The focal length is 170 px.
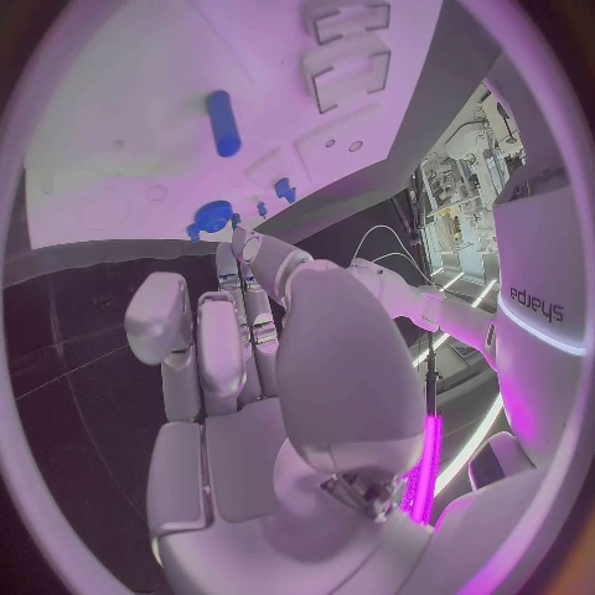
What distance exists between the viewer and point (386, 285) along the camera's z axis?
0.366 m

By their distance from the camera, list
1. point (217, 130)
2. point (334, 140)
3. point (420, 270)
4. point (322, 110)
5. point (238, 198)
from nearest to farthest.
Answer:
point (217, 130), point (322, 110), point (334, 140), point (238, 198), point (420, 270)

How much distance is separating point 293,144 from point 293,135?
0.014 m

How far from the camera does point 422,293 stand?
40.7cm

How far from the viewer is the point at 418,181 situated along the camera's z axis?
52.1cm

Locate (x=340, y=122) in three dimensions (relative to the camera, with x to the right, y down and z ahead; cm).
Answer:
(5.6, -16.0, 14.8)

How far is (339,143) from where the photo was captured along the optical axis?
18.5 cm

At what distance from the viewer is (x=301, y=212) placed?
41.8cm

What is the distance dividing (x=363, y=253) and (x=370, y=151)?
1.742 feet

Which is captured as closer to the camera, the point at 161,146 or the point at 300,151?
the point at 161,146

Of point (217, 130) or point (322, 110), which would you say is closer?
point (217, 130)

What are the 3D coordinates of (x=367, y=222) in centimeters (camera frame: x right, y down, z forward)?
(33.9, -26.6, 67.8)

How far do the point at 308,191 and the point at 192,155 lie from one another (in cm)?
23.2

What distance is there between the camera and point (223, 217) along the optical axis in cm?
23.3

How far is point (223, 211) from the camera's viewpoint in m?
0.225

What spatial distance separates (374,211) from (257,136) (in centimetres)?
68.5

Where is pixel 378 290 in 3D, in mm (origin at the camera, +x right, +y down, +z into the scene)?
(203, -11, 361)

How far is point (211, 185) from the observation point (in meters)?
0.179

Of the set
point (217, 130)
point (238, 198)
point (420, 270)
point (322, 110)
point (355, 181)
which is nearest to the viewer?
point (217, 130)

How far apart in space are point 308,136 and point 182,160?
0.138 metres

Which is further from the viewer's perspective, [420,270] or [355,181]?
[420,270]

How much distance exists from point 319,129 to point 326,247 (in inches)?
23.33

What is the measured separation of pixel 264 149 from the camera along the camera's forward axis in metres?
0.161
